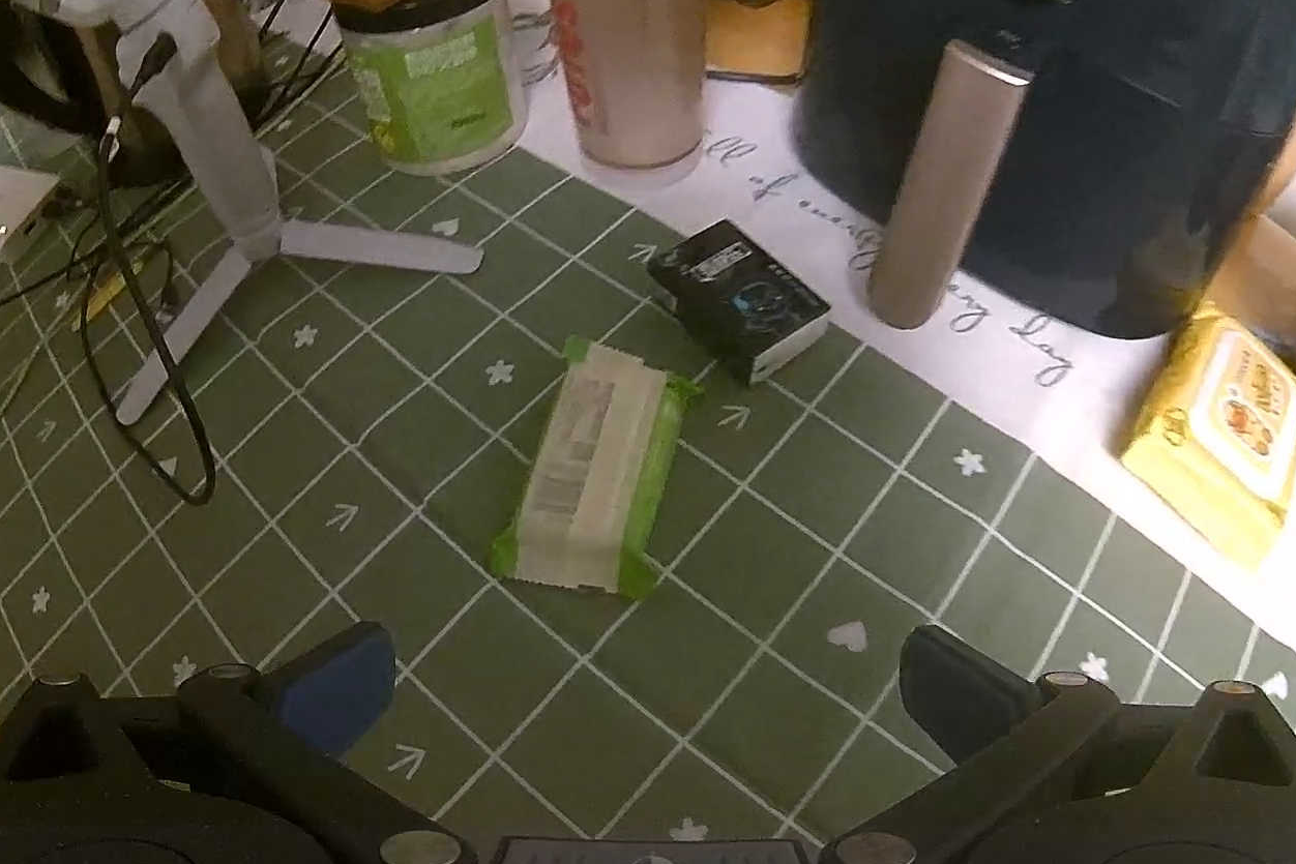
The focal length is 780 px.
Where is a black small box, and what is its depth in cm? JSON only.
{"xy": [739, 309], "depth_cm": 33.4}
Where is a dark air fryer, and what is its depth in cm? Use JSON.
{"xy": [1076, 35], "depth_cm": 23.5}
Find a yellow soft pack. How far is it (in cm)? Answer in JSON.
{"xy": [1220, 430], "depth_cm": 28.6}
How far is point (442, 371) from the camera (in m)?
0.36
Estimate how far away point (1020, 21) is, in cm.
24.5
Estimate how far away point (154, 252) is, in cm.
41.1
